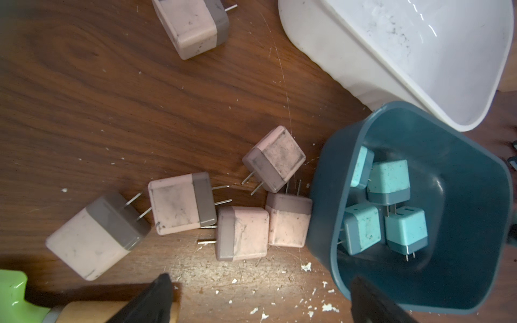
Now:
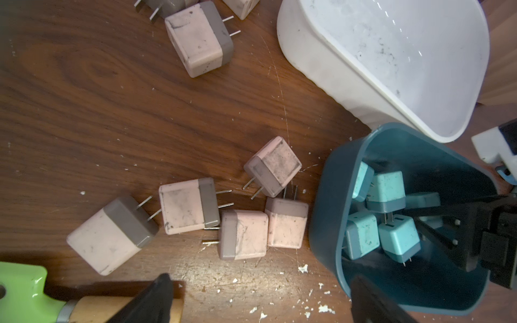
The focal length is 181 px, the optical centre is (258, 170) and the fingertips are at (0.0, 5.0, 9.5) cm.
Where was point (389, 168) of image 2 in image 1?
[393, 156]
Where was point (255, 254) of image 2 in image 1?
[254, 254]
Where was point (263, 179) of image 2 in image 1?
[263, 173]
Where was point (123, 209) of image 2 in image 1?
[108, 208]
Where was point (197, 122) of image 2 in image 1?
[190, 110]
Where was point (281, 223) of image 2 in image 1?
[283, 220]
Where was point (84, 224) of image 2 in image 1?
[65, 225]
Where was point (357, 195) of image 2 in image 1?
[357, 184]
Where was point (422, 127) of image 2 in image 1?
[436, 111]
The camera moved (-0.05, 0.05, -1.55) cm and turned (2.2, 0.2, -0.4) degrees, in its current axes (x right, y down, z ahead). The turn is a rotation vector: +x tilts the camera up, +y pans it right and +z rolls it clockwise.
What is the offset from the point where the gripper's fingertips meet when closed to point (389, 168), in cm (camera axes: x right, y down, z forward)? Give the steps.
Match in image 1: (393, 156)
Lens distortion: small
Without the rotation = (393, 156) rotated by (-2.2, -0.2, 0.4) degrees = (392, 164)
Shift in y = 164 - 168 = -4 px, too small to triangulate
Estimated depth ≈ 24.1 cm
Right of the camera = (x - centre x) * depth / focal length = (389 - 258) * 24.1 / 181 = 17.4 cm
Down from the camera = (y - centre y) * depth / focal length = (168 - 170) * 24.1 / 181 = -0.3 cm
Offset = (right, down, depth) - fingertips = (17.4, -0.3, 24.1) - (0.0, 5.0, 9.5) = (17.4, -5.3, 14.6) cm
Between the fingers? no
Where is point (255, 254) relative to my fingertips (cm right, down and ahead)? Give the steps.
Match in image 1: (254, 254)
Lens distortion: small
Without the rotation = (254, 254) rotated by (-2.2, -0.2, 0.4) degrees = (253, 263)
Shift in y = 263 - 254 = 9 px, too small to triangulate
Estimated depth ≈ 17.3 cm
Right of the camera ≈ -0.3 cm
Down from the camera ≈ 7.4 cm
Offset = (right, down, depth) - fingertips = (-0.3, 7.4, 17.3) - (0.0, 5.0, 9.5) = (-0.3, 2.4, 7.8) cm
Between the fingers? no
